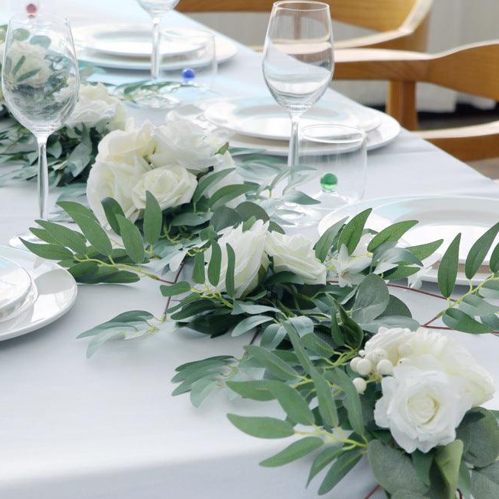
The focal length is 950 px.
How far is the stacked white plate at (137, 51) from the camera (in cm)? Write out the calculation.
Edge pixels: (77, 47), (236, 50)
Physical span ≈ 31.5 cm
Span in pixels = sqrt((236 - 77)^2 + (50 - 47)^2) = 159 px
Distance = focal length * physical span / span in pixels = 950 * 31.5 / 159 = 188.2 cm
